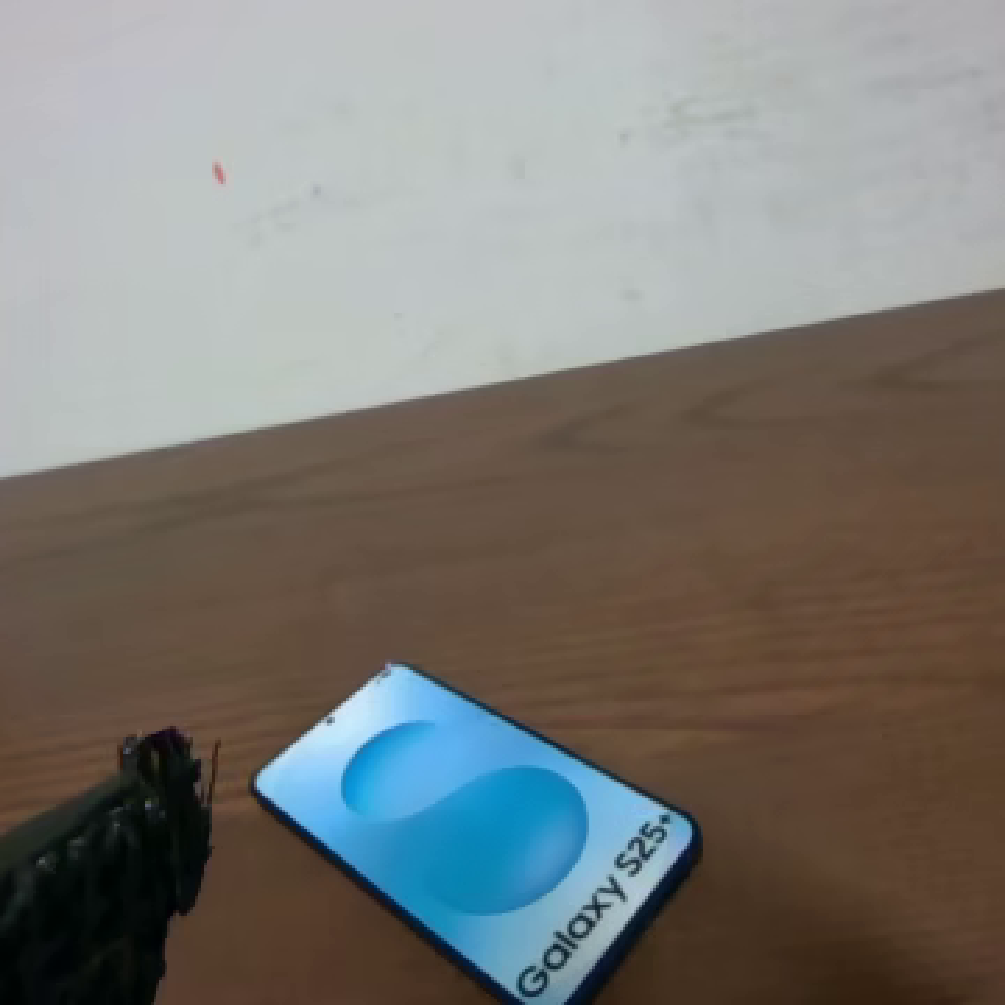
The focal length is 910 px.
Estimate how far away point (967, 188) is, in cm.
57.7
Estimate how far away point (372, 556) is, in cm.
46.5
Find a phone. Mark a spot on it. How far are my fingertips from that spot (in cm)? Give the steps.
Where the fingertips would meet: pixel (612, 825), depth ≈ 9.5 cm
Phone: pixel (517, 852), depth ≈ 28.7 cm
Ahead = object depth − fingertip depth = 28.7 − 9.5 = 19.2 cm
Right of the fingertips ≈ -3.2 cm
Down from the fingertips ≈ 7.7 cm
Distance = √(ahead² + right² + down²) = √(19.2² + (-3.2)² + 7.7²) = 20.9 cm
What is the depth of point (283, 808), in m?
0.320
